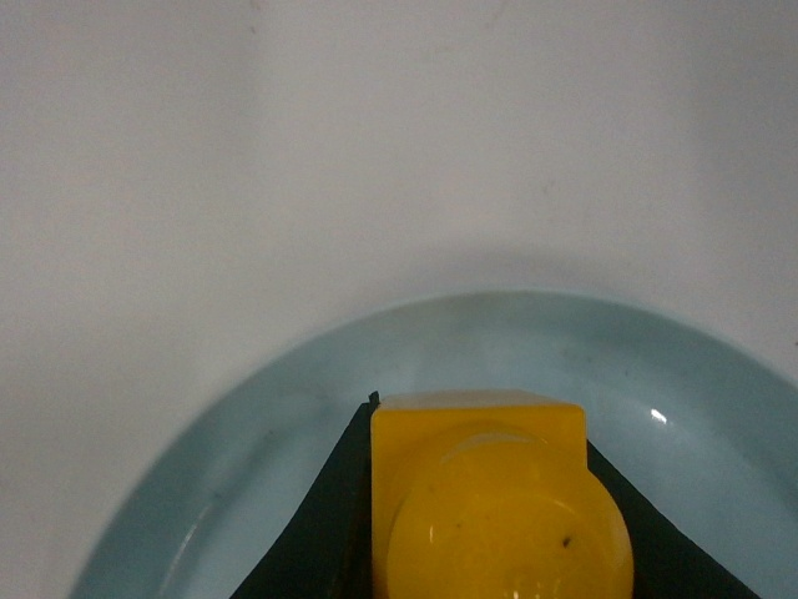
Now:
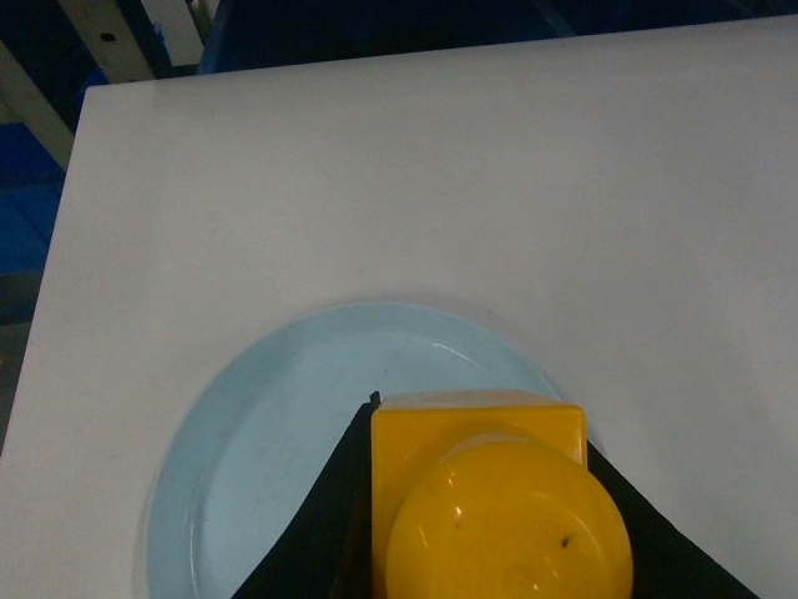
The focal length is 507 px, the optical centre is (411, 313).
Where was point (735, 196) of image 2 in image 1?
out of view
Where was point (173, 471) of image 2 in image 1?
[104, 540]
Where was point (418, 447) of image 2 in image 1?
moved
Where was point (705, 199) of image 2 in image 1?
out of view
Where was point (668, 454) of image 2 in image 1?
out of view
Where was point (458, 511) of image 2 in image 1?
moved
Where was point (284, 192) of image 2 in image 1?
out of view
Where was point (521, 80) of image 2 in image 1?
out of view
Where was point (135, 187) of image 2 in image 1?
out of view
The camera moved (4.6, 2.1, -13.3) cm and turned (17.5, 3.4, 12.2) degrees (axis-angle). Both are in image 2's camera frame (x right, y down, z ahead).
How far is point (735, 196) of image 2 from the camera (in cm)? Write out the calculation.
Match in image 1: out of view, so can't triangulate
Depth ≈ 30.8 cm
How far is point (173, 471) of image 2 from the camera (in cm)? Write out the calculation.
Match in image 1: (104, 540)
Lens distortion: small
Without the rotation = (104, 540) rotated by (-17.5, -3.4, -12.2) degrees = (67, 870)
Shift in y = 870 - 471 = 399 px
Pixels from centre = 870 - 313 = 557 px
Depth = (focal length * move down - pixels from centre * move ahead) / shift = (507 * 2.1 - 557 * (-13.3)) / 399 = (1064.7 - (-7408.1)) / 399 = 8472.8 / 399 = 21.2 cm
